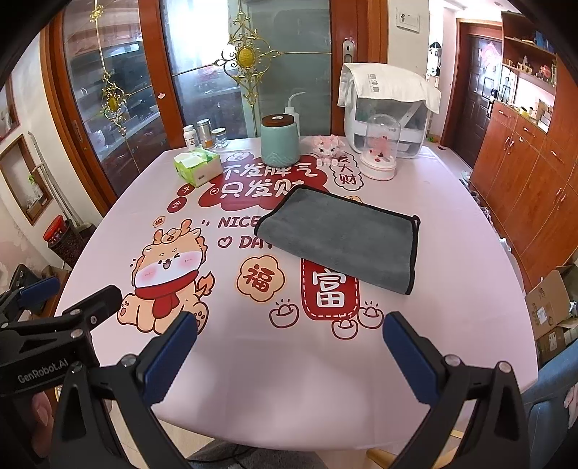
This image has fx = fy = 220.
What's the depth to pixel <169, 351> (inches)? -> ~3.1 in
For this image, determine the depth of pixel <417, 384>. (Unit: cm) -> ~6.8 cm
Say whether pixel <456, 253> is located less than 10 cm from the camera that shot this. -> No
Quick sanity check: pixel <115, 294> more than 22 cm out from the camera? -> No
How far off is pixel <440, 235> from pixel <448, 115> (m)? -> ~3.159 m
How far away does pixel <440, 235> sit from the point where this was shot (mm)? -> ~405 mm
